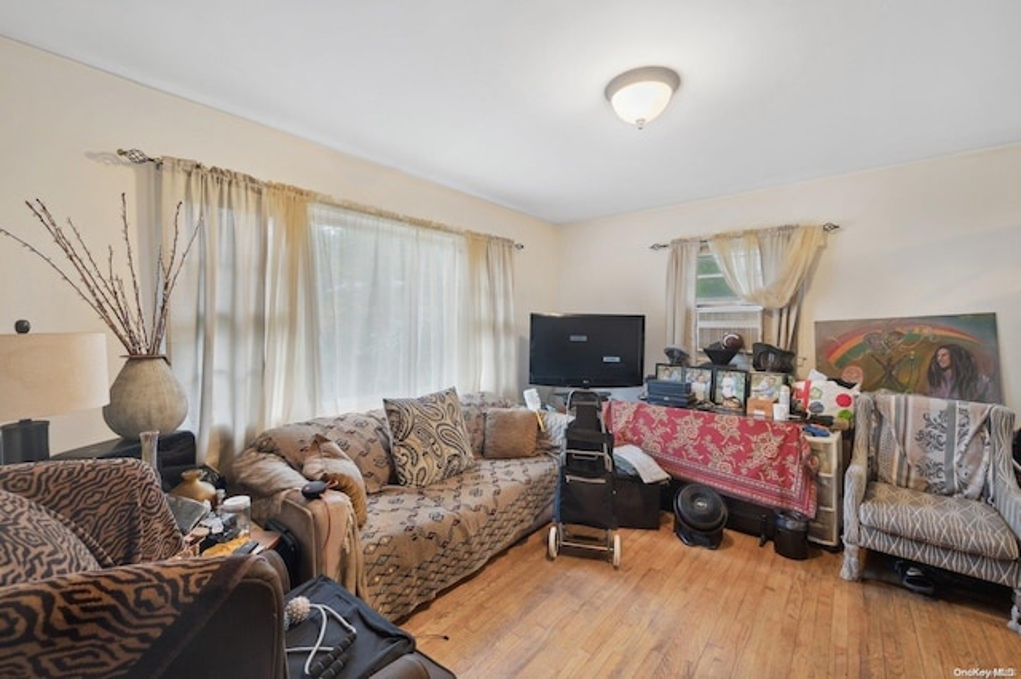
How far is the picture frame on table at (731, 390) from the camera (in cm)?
303.9
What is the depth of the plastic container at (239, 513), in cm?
154.9
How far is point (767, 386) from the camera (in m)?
2.89
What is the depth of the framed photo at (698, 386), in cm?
317.2
